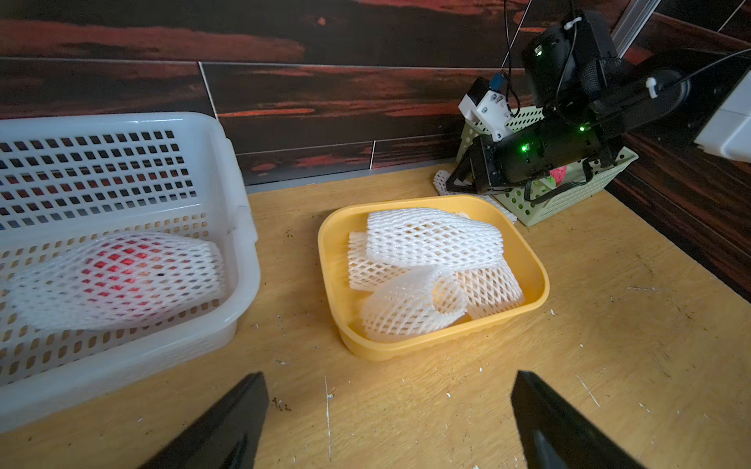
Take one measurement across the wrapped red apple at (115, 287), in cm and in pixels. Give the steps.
Real size ≈ 7.3 cm
Edge pixels: (108, 236), (122, 329)
Apparent size = √((122 - 108)² + (329 - 236)²) = 94 px
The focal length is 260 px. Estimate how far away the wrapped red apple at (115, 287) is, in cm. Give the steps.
Depth = focal length · real size / apparent size = 260 · 7.3 / 94 = 20.2 cm
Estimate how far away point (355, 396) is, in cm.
24.7
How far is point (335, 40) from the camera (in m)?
0.312
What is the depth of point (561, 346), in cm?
31.6
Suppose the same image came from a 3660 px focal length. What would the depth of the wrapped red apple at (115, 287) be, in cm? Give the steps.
Depth = focal length · real size / apparent size = 3660 · 7.3 / 94 = 284.2 cm
